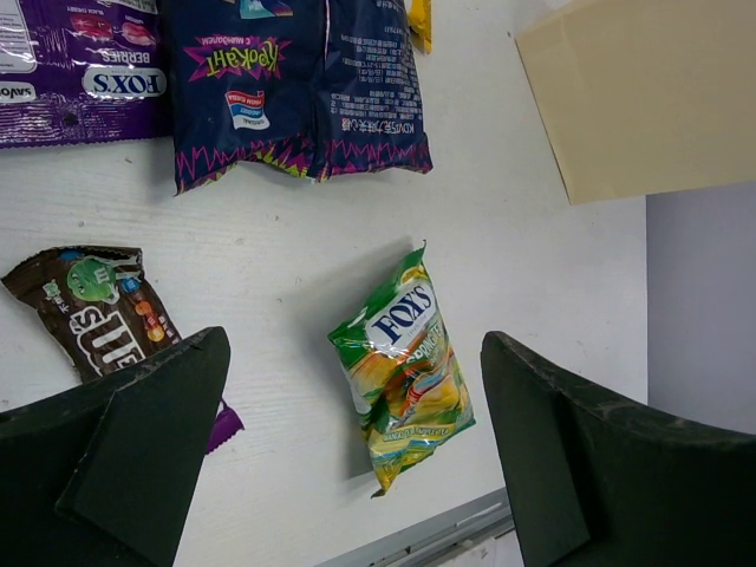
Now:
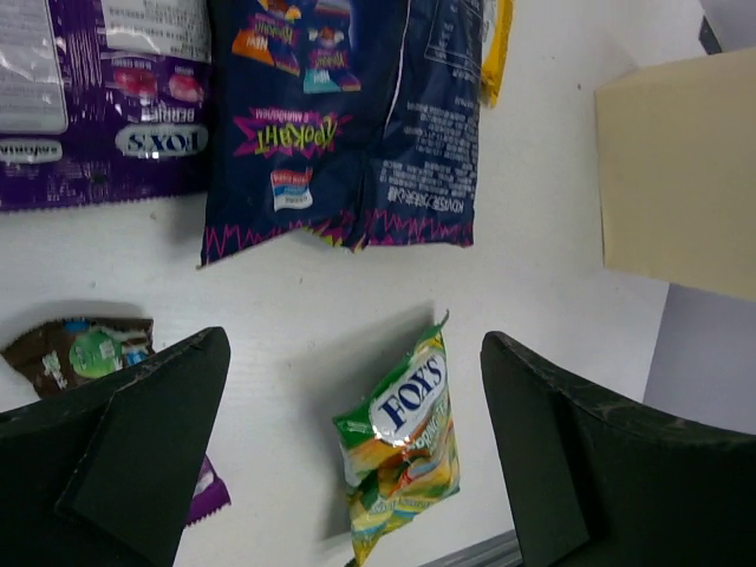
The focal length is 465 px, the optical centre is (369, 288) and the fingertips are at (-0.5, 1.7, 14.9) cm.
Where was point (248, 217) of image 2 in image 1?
[212, 137]
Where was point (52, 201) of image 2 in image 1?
[30, 141]
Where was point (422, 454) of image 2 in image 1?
[424, 367]
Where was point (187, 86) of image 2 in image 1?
[139, 33]
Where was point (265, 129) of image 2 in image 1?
[213, 54]
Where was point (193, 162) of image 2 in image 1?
[156, 106]
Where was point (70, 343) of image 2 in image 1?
[66, 270]
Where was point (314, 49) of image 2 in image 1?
out of view
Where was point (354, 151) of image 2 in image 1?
[301, 83]
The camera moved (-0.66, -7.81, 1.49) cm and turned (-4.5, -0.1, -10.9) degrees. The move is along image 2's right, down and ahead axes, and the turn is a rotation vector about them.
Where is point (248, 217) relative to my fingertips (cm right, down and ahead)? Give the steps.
Match in image 1: (212, 137)
Lens distortion: small
Without the rotation = (212, 137) rotated by (4.5, 0.1, 10.9) degrees = (244, 68)
Disparity in y = 68 - 217 = -149 px
Pixels from centre = 68 - 288 = -220 px
Depth = (focal length × move down - pixels from centre × move ahead) / disparity = (465 × (-7.81) - (-220) × 1.49) / (-149) = (-3631.65 - (-327.8)) / (-149) = -3303.85 / (-149) = 22.2 cm
Right of the camera = (x - centre x) × depth / focal length = (248 - 369) × 22.2 / 465 = -5.8 cm
Down from the camera = (y - centre y) × depth / focal length = (217 - 288) × 22.2 / 465 = -3.4 cm
From the fingertips = (right, down, depth) - fingertips = (-5.8, -3.4, 22.2) - (-0.5, 1.7, 14.9) = (-5.3, -5.1, 7.3) cm
If I closed now, would that point be between the fingertips? no
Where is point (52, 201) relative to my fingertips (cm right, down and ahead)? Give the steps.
Match in image 1: (30, 141)
Lens distortion: small
Without the rotation = (30, 141) rotated by (4.5, 0.1, 10.9) degrees = (58, 36)
Disparity in y = 36 - 201 = -165 px
Pixels from centre = 36 - 288 = -252 px
Depth = (focal length × move down - pixels from centre × move ahead) / disparity = (465 × (-7.81) - (-252) × 1.49) / (-165) = (-3631.65 - (-375.48)) / (-165) = -3256.17 / (-165) = 19.7 cm
Right of the camera ≈ -13.6 cm
Down from the camera ≈ -3.7 cm
From the fingertips = (right, down, depth) - fingertips = (-13.6, -3.7, 19.7) - (-0.5, 1.7, 14.9) = (-13.1, -5.4, 4.8) cm
If I closed now, would that point be between the fingertips? no
